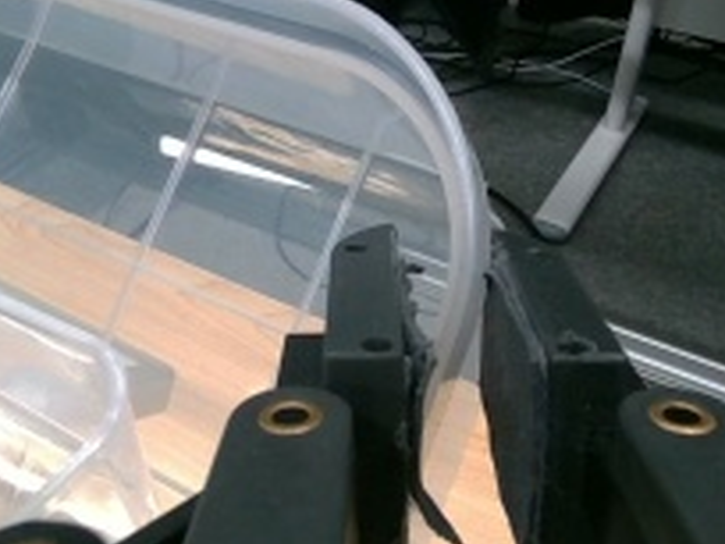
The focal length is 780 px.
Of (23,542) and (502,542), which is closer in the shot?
(23,542)

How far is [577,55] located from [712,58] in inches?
12.17

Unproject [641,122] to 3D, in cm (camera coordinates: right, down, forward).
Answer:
(58.6, -31.3, 159.4)

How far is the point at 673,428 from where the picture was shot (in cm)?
6.9

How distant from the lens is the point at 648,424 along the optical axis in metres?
0.070

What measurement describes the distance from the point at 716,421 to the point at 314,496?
37 mm

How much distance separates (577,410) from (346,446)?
2.5 centimetres

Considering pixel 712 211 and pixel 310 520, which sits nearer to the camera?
pixel 310 520

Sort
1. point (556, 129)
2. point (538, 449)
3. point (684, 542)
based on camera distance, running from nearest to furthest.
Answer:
point (684, 542), point (538, 449), point (556, 129)

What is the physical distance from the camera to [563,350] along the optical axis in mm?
79

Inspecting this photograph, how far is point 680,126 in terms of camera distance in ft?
5.203

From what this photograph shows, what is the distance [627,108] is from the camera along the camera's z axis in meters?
1.498

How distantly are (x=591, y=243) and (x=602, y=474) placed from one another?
1.322 meters

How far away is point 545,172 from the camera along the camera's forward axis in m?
1.483

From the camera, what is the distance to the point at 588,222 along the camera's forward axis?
1382 millimetres

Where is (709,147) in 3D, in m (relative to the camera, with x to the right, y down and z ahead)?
(0.700, -0.251, 1.533)

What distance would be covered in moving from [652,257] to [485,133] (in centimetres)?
44.1

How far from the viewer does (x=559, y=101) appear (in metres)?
1.653

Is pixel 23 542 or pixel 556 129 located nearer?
pixel 23 542

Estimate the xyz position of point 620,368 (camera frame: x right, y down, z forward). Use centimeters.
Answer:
(2.6, 0.9, 7.7)

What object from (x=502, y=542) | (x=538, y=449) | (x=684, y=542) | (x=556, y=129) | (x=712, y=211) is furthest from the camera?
(x=556, y=129)

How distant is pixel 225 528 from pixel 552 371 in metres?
0.036

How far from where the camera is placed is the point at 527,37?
5.903ft
